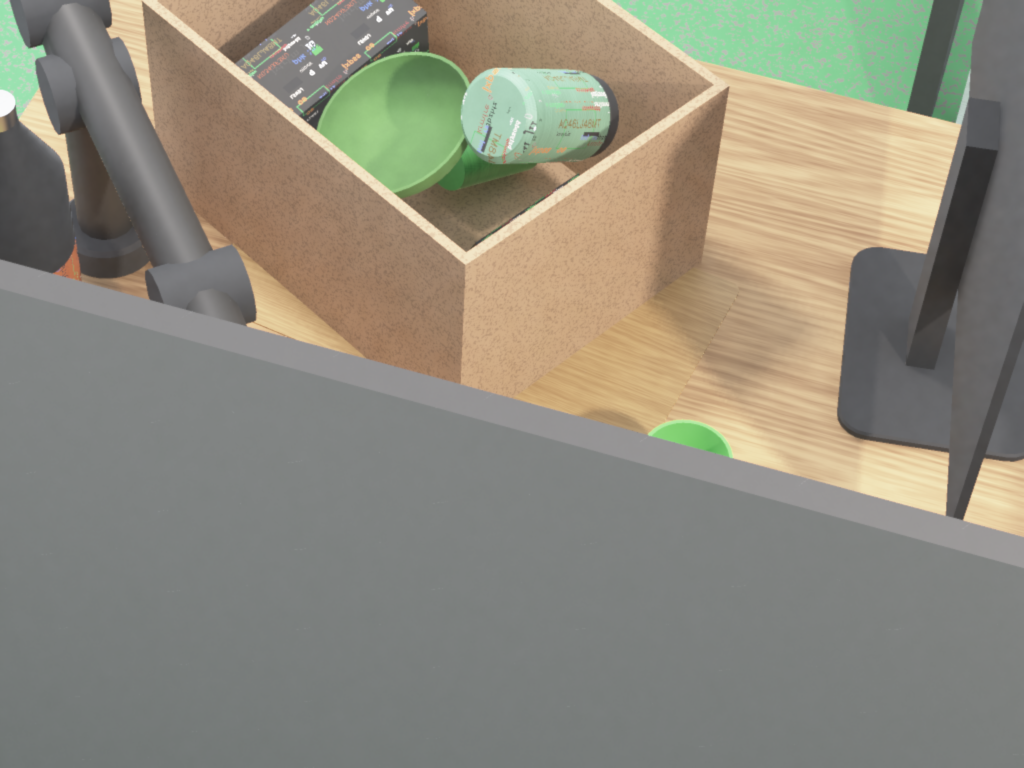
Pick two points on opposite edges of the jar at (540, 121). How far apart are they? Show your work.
Physical size ≈ 7.5 cm
Endpoints: (540, 69), (540, 162)
Size in the image = 162 - 69 = 93 px
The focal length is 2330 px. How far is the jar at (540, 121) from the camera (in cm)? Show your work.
Depth = focal length · physical size / size in the image = 2330 · 7.5 / 93 = 187.9 cm
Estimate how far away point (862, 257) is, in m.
2.104
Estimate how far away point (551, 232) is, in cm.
186.4
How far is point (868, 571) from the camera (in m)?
1.265
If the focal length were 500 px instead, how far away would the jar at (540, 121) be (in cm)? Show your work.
Depth = focal length · physical size / size in the image = 500 · 7.5 / 93 = 40.3 cm
